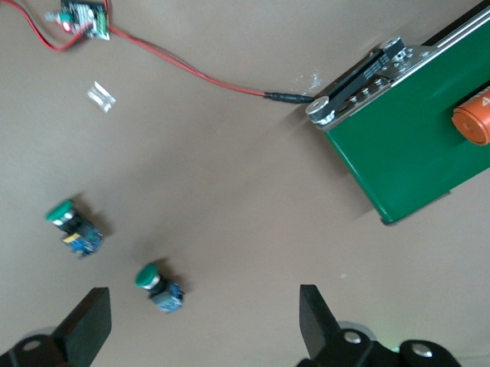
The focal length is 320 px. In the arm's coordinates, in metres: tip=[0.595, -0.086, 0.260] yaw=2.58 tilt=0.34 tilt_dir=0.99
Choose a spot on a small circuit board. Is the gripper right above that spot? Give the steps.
Small circuit board: pixel (78, 14)
Spot straight below the gripper: (219, 133)
Gap right in the picture ≈ -0.148 m
Gap up in the picture ≈ 0.141 m
Picture right, in the arm's axes = (cos(yaw), sin(yaw)) = (cos(2.58), sin(2.58)) = (-0.846, 0.533)
Picture up, in the arm's axes = (-sin(yaw), cos(yaw)) = (-0.533, -0.846)
Move = gap right · picture right + gap up · picture up = -0.148 · (-0.846, 0.533) + 0.141 · (-0.533, -0.846) = (0.050, -0.198) m
New position = tip + move = (0.595, -0.086) + (0.050, -0.198) = (0.645, -0.284) m
Distance to move = √(0.050² + (-0.198)²) = 0.204 m
Lined up (within 0.02 m)? 0.204 ≥ 0.02, so no
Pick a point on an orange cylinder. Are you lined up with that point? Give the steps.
Orange cylinder: pixel (470, 118)
Spot straight below the gripper: (219, 133)
Gap right in the picture ≈ 0.244 m
Gap up in the picture ≈ 0.040 m
Picture right, in the arm's axes = (cos(yaw), sin(yaw)) = (cos(2.58), sin(2.58)) = (-0.846, 0.533)
Picture up, in the arm's axes = (-sin(yaw), cos(yaw)) = (-0.533, -0.846)
Move = gap right · picture right + gap up · picture up = 0.244 · (-0.846, 0.533) + 0.040 · (-0.533, -0.846) = (-0.228, 0.096) m
New position = tip + move = (0.595, -0.086) + (-0.228, 0.096) = (0.367, 0.010) m
Distance to move = √((-0.228)² + 0.096²) = 0.247 m
Lined up (within 0.02 m)? 0.247 ≥ 0.02, so no
